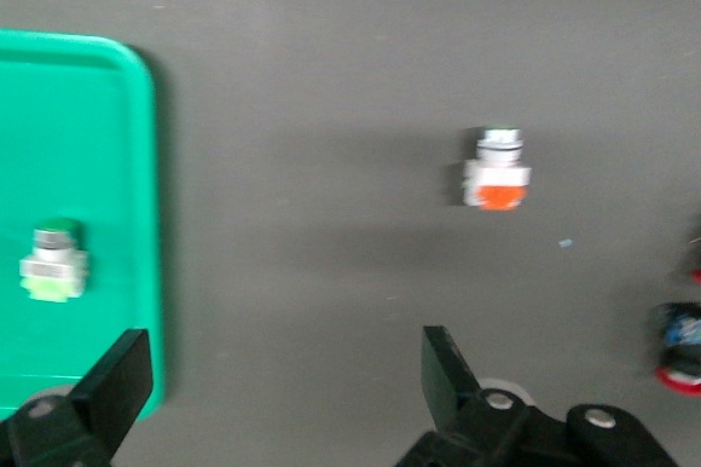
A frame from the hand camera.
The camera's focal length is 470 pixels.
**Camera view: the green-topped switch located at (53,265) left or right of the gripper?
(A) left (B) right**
(A) left

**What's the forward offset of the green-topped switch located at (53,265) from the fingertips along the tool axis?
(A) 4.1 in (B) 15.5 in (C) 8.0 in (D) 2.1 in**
(C) 8.0 in

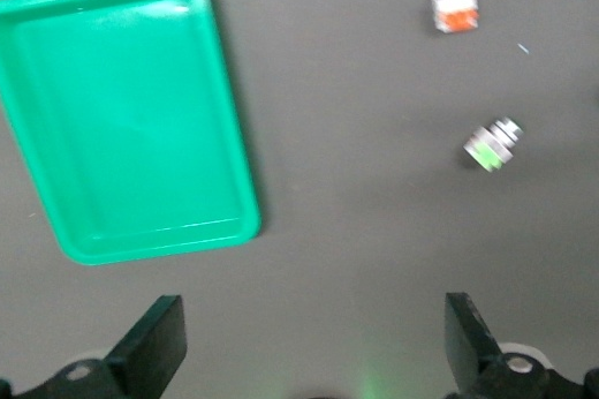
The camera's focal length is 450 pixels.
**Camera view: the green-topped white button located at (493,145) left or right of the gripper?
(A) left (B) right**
(B) right

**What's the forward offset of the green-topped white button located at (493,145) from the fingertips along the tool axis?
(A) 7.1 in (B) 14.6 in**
(B) 14.6 in

